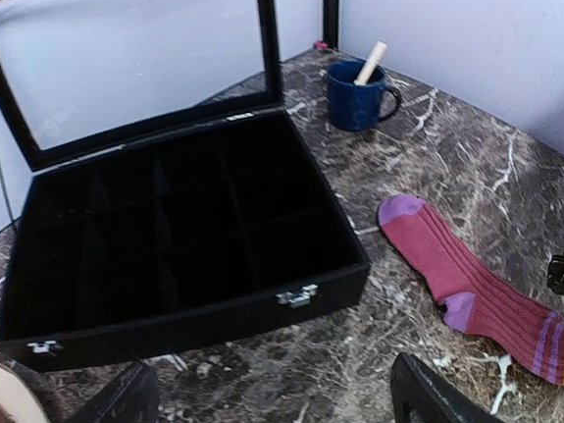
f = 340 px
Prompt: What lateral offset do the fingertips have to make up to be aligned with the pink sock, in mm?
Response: right by 220 millimeters

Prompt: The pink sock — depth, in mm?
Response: 282 millimeters

